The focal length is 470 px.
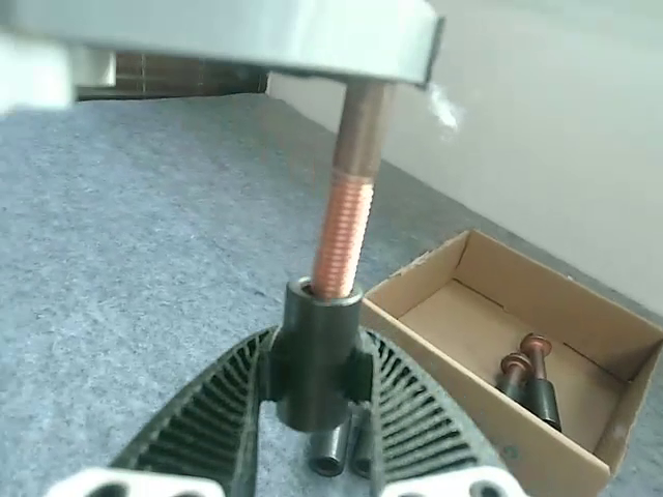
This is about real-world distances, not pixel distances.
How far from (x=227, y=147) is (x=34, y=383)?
1.215 ft

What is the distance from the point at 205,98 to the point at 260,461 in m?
0.60

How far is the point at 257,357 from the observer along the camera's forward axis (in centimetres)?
10.6

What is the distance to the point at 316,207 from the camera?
1.565 feet

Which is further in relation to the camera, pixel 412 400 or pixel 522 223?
pixel 522 223

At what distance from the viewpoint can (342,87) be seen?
0.65 m

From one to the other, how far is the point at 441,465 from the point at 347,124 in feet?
0.21

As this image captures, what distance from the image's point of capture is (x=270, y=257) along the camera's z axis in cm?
38.9

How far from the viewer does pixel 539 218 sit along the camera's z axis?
0.48 metres

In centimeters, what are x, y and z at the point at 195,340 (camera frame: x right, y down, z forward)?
(-9.4, 5.8, 29.7)

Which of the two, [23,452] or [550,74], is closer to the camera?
[23,452]

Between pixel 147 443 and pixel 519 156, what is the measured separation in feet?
1.56

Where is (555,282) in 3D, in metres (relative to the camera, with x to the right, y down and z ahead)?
(0.157, 0.025, 0.347)

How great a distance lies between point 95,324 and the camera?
0.960 ft

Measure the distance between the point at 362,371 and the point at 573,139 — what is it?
16.40 inches

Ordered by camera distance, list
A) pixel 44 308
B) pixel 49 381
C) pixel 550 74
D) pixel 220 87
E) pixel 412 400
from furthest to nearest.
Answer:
1. pixel 220 87
2. pixel 550 74
3. pixel 44 308
4. pixel 49 381
5. pixel 412 400

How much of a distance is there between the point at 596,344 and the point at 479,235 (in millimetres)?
115

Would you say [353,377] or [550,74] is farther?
[550,74]

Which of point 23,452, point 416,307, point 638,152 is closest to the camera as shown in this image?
point 23,452

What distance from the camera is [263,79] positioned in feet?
2.58

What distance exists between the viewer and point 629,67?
0.39 metres

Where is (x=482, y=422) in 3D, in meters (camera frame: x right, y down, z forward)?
(0.073, 0.092, 0.247)

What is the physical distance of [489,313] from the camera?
37.5 centimetres
